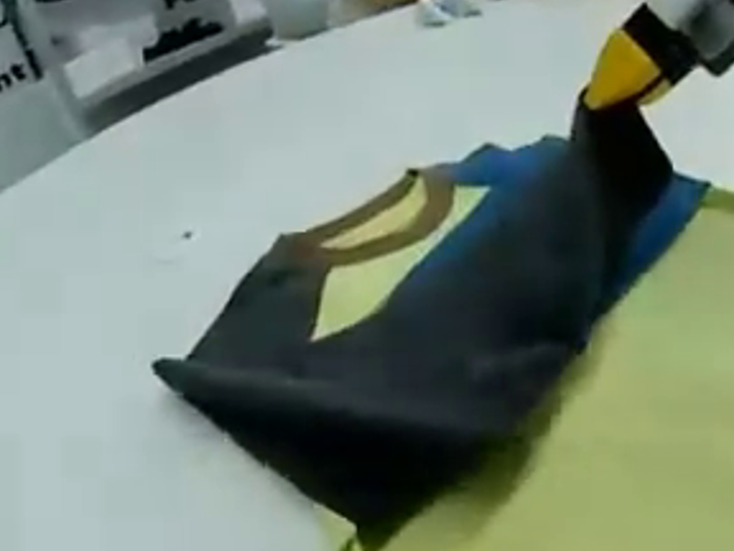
Question: Next, the distance between point (595, 378) and point (317, 187). (in cm)
Answer: 28.1

Question: How far off is point (595, 378) from whoever took this picture in cm?
Answer: 22.2

Question: Identify the one closer to the camera: point (172, 498) or point (449, 315).
Answer: point (172, 498)

Question: Looking at this photo, would you say point (44, 52) is nearer to the camera than point (582, 511)?
Answer: No.

Question: Report the depth value at point (317, 187). (in cm)
Answer: 43.6

Question: What distance separates point (235, 47) from the camera in cm?
Answer: 243.7

